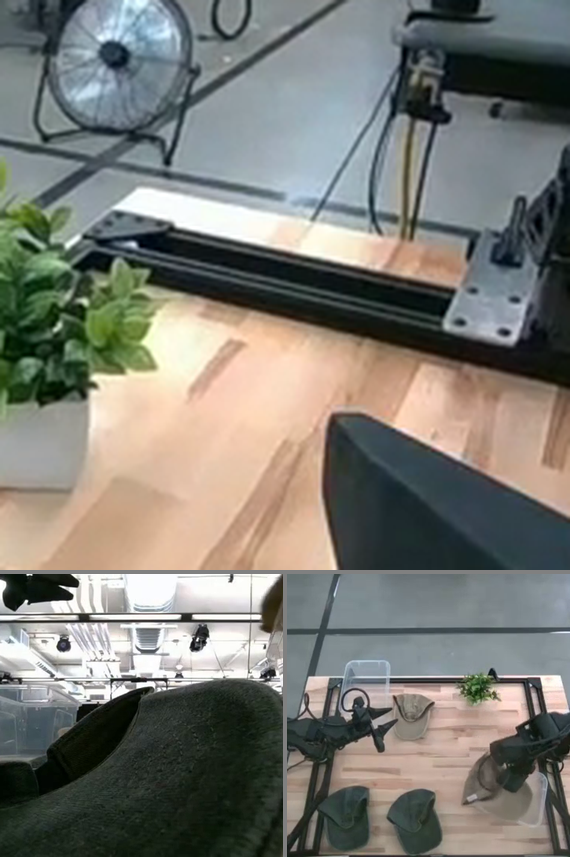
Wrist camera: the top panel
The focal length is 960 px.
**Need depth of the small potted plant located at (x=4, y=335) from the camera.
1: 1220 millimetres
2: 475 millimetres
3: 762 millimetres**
2

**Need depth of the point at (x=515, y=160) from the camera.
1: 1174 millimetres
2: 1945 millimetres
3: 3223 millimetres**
3

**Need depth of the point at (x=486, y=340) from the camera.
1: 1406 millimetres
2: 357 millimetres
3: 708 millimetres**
3

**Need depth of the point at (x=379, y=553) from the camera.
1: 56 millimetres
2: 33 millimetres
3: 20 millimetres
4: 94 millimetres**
4

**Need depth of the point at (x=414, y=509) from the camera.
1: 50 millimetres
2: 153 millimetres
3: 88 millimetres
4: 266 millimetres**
3

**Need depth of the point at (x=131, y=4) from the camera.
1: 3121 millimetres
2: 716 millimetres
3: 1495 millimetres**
1

